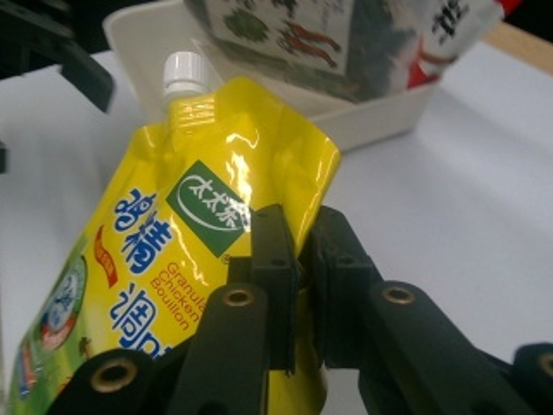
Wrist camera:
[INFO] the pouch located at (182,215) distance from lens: 10.1 centimeters
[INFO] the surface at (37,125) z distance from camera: 34.1 centimeters
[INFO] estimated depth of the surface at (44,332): 12.4 centimeters
